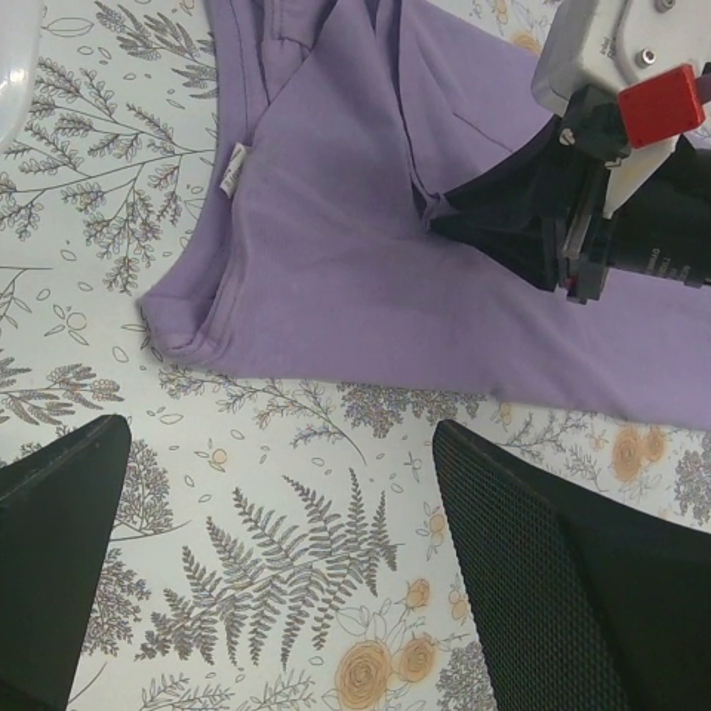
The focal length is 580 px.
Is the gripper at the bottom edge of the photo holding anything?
No, there is nothing between its two dark jaws except the view of the patterned surface.
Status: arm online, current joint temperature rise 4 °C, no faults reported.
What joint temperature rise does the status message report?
4 °C
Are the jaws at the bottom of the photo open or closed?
They are open.
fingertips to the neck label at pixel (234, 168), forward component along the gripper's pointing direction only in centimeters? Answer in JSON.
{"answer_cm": 18.0}
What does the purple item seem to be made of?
It seems to be made of soft fabric.
